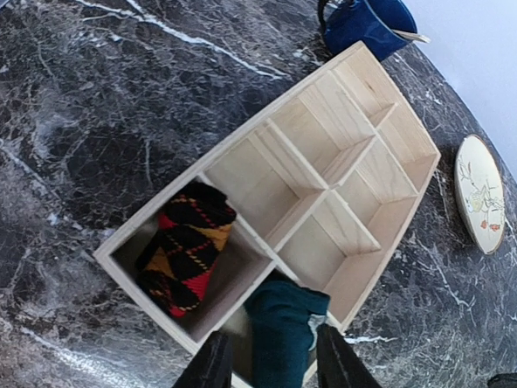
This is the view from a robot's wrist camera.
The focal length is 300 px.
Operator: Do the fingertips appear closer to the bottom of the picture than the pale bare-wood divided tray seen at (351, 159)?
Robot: yes
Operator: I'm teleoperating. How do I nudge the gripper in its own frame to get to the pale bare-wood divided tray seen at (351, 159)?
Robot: right: 7.0 centimeters / up: 0.1 centimeters / forward: 17.6 centimeters
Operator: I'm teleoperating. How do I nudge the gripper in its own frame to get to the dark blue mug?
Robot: right: 13.3 centimeters / up: 16.2 centimeters / forward: 30.6 centimeters
